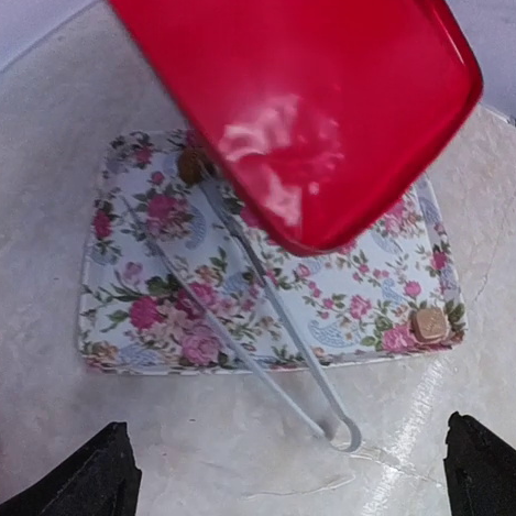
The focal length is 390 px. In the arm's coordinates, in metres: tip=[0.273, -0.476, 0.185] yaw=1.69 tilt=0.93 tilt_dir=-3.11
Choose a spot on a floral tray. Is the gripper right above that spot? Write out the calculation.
Floral tray: at (353, 296)
Going straight down, the gripper lands at: (259, 439)
Error right in the picture ≈ 0.073 m
Error up in the picture ≈ 0.108 m
Picture right, in the arm's axes = (cos(yaw), sin(yaw)) = (cos(1.69), sin(1.69)) = (-0.119, 0.993)
Picture up, in the arm's axes = (-sin(yaw), cos(yaw)) = (-0.993, -0.119)
Move = error right * picture right + error up * picture up = 0.073 * (-0.119, 0.993) + 0.108 * (-0.993, -0.119) = (-0.116, 0.060) m
New position = tip + move = (0.273, -0.476) + (-0.116, 0.060) = (0.157, -0.416) m
Length of the move = sqrt((-0.116)^2 + 0.060^2) = 0.131 m
Lined up (within 0.02 m)? 0.131 >= 0.02, so no
